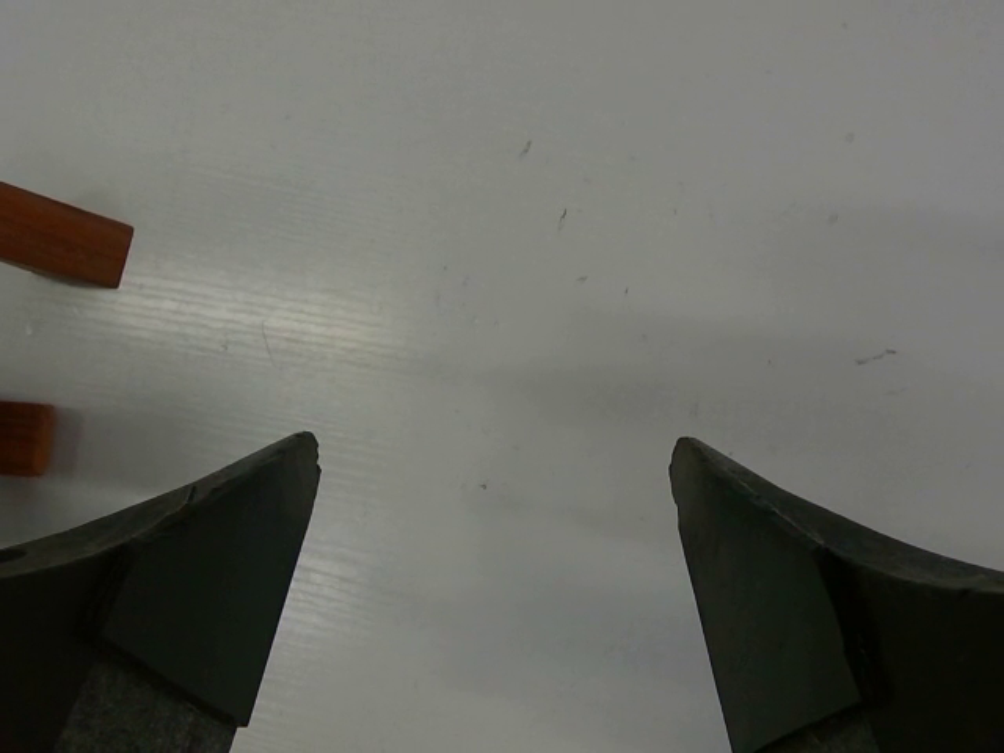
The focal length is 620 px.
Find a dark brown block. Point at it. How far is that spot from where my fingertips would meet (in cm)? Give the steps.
Where the fingertips would meet: pixel (492, 449), depth ≈ 14.9 cm
Dark brown block: pixel (54, 239), depth ≈ 25.5 cm
Forward = object depth - fingertip depth = 25.5 - 14.9 = 10.6 cm
Right of the fingertips ≈ -18.8 cm
Down from the fingertips ≈ -7.5 cm
Total distance = √(forward² + right² + down²) = √(10.6² + (-18.8)² + (-7.5)²) = 22.8 cm
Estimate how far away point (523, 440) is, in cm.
26.5
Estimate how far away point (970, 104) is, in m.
0.277
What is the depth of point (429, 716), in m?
0.254
